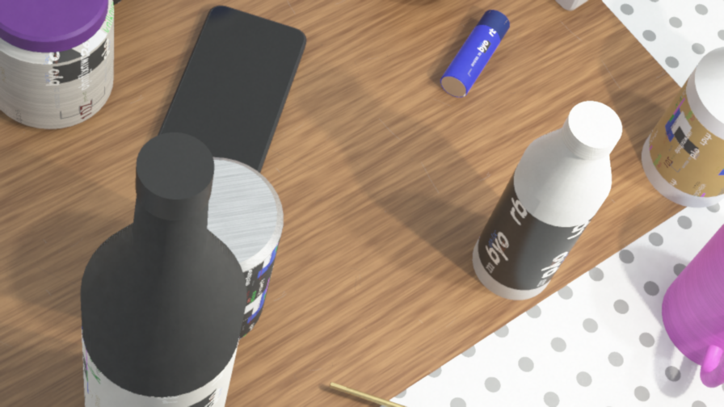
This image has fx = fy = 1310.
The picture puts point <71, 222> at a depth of 0.818 metres.
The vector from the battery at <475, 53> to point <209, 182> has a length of 0.439 metres.
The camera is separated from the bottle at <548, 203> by 0.741 metres.
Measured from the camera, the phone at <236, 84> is 0.878 metres away.
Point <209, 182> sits 0.503 metres from the camera.
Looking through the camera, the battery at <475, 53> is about 0.909 metres away.
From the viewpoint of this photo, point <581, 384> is 0.823 metres away.
